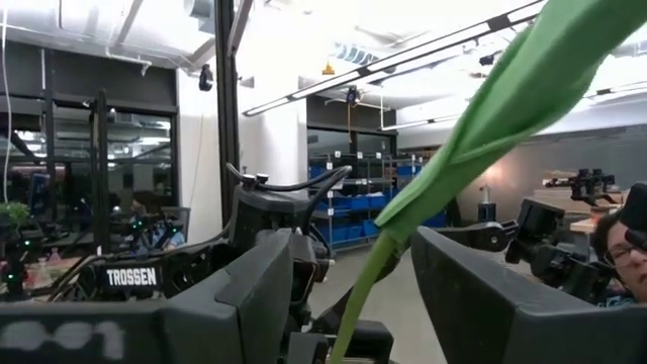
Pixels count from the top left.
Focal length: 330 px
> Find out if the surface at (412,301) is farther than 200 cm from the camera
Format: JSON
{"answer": true}
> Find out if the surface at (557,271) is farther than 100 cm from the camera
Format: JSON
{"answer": false}
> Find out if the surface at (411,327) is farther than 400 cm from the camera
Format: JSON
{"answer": false}
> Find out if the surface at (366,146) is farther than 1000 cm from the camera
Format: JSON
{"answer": false}
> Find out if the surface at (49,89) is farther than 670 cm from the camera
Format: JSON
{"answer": false}
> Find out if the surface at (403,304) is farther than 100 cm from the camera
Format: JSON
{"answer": true}
